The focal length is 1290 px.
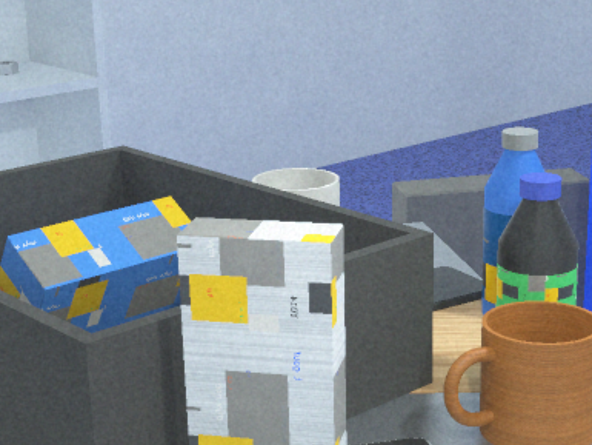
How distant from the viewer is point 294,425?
764 millimetres

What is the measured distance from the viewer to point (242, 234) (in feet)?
2.43

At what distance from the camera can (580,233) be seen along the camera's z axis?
8.330 feet

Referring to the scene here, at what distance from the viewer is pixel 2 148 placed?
2.19 metres

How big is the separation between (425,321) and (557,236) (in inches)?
4.63

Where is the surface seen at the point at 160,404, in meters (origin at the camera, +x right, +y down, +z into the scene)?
(-0.085, 0.113, 0.804)

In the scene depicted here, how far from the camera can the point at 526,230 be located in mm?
924

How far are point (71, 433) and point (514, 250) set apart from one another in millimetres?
342

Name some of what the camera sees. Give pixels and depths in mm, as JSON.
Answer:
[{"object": "mug", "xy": [534, 378], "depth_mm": 846}, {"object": "box", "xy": [99, 265], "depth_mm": 1024}]

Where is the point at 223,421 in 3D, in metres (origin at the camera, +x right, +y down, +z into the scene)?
(-0.044, 0.119, 0.774)

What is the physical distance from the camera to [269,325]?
29.47 inches

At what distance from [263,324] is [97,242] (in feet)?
1.07

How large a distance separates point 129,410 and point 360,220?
0.27m

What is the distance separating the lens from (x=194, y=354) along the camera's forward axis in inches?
30.16

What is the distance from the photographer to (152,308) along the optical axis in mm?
1104
